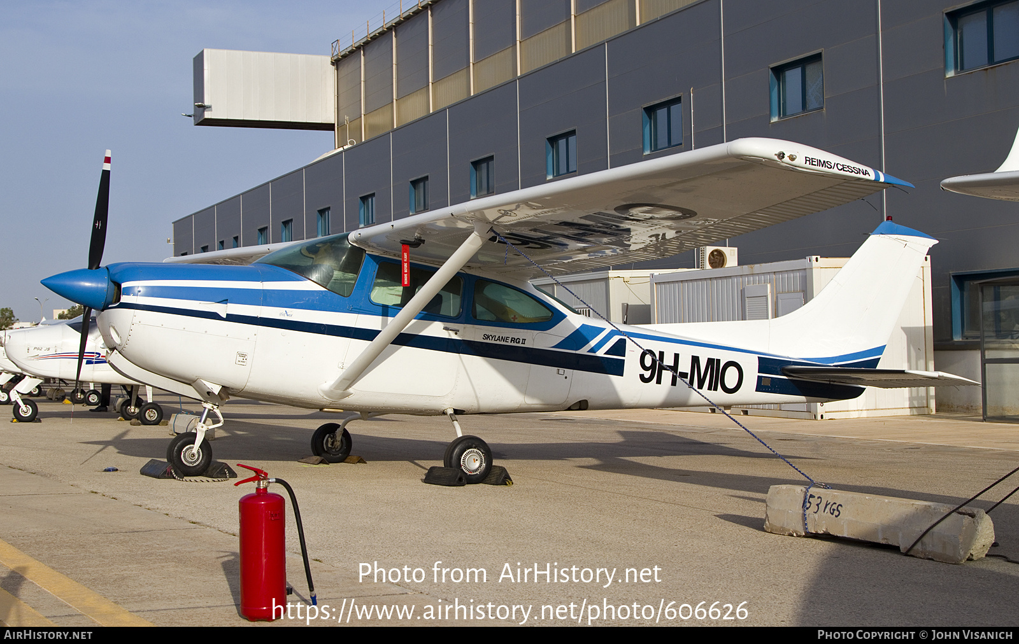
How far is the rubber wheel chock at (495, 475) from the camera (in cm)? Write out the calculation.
Edges: (482, 480), (512, 484)
Real span ≈ 31.5 cm
Apparent span = √((512 − 482)² + (484 − 480)²) = 30 px
Focal length ≈ 840 px
Distance = focal length × real span / apparent span = 840 × 31.5 / 30 = 882.0 cm
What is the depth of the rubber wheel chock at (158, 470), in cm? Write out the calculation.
Edges: (140, 469), (173, 477)
Real span ≈ 36.1 cm
Apparent span = √((173 − 140)² + (477 − 469)²) = 34 px
Distance = focal length × real span / apparent span = 840 × 36.1 / 34 = 891.9 cm
